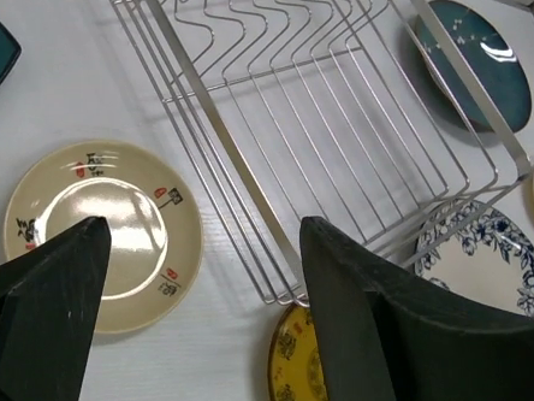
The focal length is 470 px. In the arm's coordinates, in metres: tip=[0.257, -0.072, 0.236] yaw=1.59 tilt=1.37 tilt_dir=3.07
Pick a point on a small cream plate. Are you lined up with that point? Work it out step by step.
Small cream plate: at (110, 178)
Spot straight below the gripper: (84, 327)
Error right in the picture: about 0.006 m
Error up in the picture: about 0.117 m
Picture right, in the arm's axes = (cos(yaw), sin(yaw)) = (cos(1.59), sin(1.59)) = (-0.019, 1.000)
Picture up, in the arm's axes = (-sin(yaw), cos(yaw)) = (-1.000, -0.019)
Move = error right * picture right + error up * picture up = 0.006 * (-0.019, 1.000) + 0.117 * (-1.000, -0.019) = (-0.117, 0.004) m
New position = tip + move = (0.257, -0.072) + (-0.117, 0.004) = (0.140, -0.068) m
Length of the move = sqrt((-0.117)^2 + 0.004^2) = 0.117 m
Lined up (within 0.02 m)? 0.117 >= 0.02, so no
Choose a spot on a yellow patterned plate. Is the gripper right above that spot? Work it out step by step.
Yellow patterned plate: at (296, 383)
Spot straight below the gripper: (84, 327)
Error right in the picture: about 0.175 m
Error up in the picture: about -0.036 m
Picture right, in the arm's axes = (cos(yaw), sin(yaw)) = (cos(1.59), sin(1.59)) = (-0.019, 1.000)
Picture up, in the arm's axes = (-sin(yaw), cos(yaw)) = (-1.000, -0.019)
Move = error right * picture right + error up * picture up = 0.175 * (-0.019, 1.000) + (-0.036) * (-1.000, -0.019) = (0.033, 0.176) m
New position = tip + move = (0.257, -0.072) + (0.033, 0.176) = (0.290, 0.104) m
Length of the move = sqrt(0.033^2 + 0.176^2) = 0.179 m
Lined up (within 0.02 m)? 0.179 >= 0.02, so no
